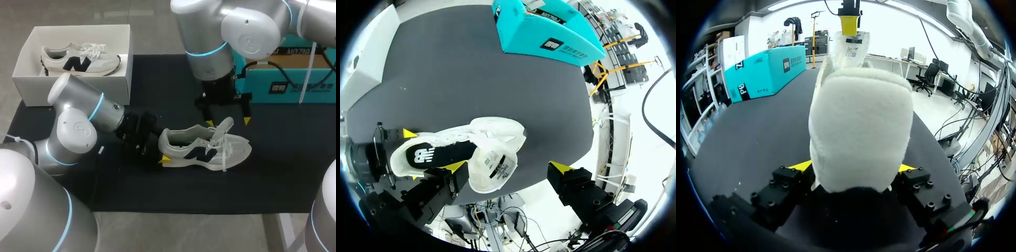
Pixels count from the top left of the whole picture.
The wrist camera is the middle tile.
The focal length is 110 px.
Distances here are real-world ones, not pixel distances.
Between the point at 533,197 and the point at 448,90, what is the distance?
1472mm

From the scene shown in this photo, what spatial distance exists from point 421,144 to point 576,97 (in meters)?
0.519

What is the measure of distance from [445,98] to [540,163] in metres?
0.319

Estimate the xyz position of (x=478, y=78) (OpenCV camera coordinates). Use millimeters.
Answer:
(-76, -113, 255)

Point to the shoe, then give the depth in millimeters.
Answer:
[455,147], 226 millimeters

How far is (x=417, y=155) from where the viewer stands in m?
0.172

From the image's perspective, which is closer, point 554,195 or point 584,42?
point 584,42

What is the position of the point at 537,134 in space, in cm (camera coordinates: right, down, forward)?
(8.5, 3.0, 31.3)

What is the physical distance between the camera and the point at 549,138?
32.8 cm

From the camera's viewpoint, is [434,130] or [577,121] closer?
[434,130]

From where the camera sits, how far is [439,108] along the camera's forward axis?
22.6 centimetres

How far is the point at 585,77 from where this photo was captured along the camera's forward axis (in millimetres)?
1557

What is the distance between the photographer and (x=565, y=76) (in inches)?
14.10

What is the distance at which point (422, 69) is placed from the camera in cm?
20.1

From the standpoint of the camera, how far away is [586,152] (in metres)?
0.408

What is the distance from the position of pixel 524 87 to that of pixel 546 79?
0.302ft

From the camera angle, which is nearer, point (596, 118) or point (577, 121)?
point (577, 121)

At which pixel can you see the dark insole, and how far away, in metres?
[439, 155], 0.201 metres

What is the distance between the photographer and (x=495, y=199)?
0.893m
